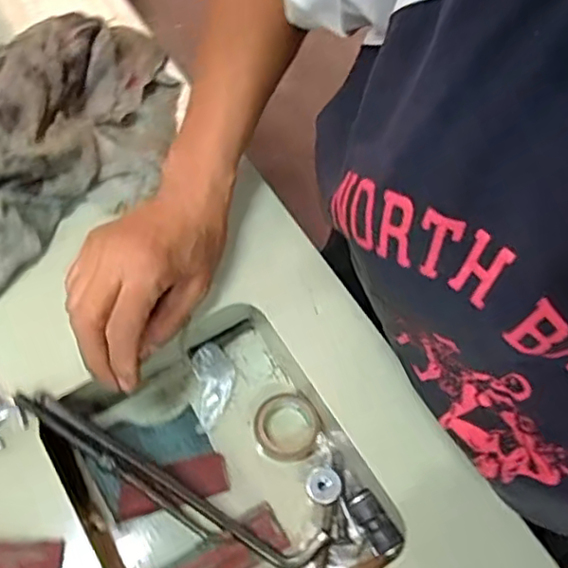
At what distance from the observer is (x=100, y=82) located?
1.612ft

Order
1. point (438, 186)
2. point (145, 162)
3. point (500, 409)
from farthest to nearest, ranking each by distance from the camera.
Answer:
1. point (145, 162)
2. point (500, 409)
3. point (438, 186)

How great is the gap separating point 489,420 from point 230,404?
0.19 metres

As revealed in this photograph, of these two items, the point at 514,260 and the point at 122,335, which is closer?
the point at 514,260

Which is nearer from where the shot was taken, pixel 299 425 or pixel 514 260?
pixel 514 260

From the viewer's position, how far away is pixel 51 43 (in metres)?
0.48

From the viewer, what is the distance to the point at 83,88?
485mm

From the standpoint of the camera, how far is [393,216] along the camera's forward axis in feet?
0.93

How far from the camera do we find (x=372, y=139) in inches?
11.82

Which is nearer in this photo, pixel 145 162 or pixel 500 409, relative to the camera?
pixel 500 409

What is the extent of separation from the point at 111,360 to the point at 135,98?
0.23 m

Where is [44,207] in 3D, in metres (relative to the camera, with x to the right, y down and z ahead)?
(-0.165, -0.053, 0.431)

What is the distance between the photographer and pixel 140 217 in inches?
15.23

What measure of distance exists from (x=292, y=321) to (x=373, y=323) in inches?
2.17

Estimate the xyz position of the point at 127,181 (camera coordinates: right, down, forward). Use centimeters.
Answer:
(-11.5, -7.5, 46.1)

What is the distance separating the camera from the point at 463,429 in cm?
34.0

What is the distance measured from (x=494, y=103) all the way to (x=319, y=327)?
223 mm

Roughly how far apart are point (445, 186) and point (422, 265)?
0.04 metres

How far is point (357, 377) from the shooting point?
41.3 cm

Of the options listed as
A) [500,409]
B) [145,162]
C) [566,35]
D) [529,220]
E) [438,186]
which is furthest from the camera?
[145,162]

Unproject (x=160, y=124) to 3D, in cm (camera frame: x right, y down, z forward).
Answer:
(-9.6, -12.4, 49.0)

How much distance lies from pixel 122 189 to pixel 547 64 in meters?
0.32

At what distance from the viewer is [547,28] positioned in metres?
0.21
